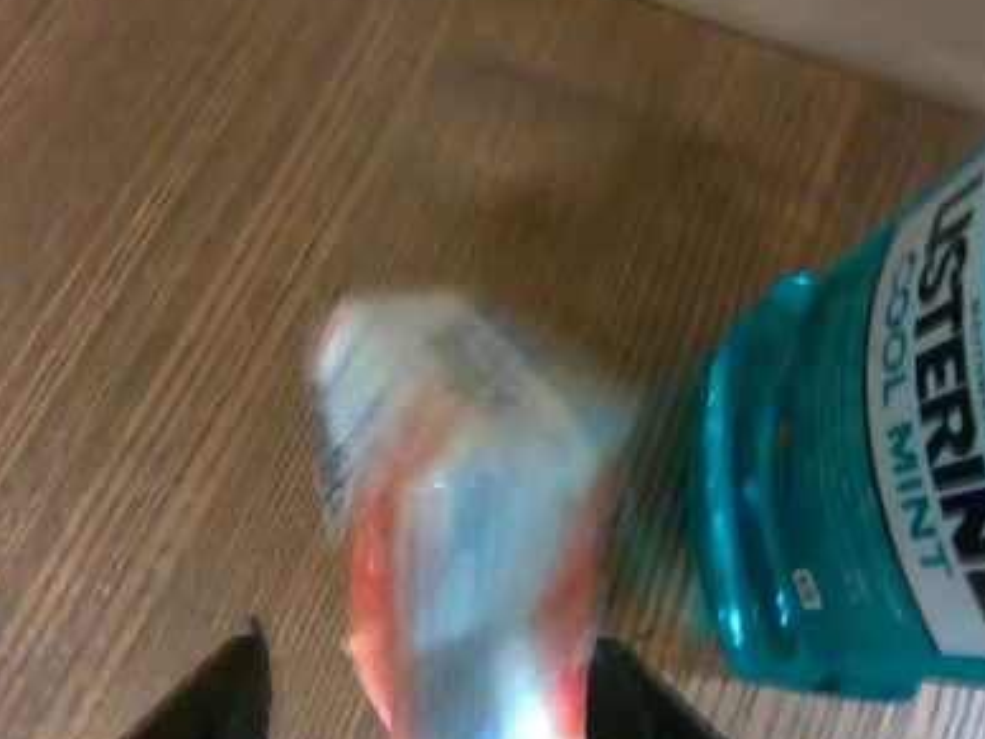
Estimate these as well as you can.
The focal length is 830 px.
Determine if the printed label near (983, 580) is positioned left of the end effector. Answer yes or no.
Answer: No.
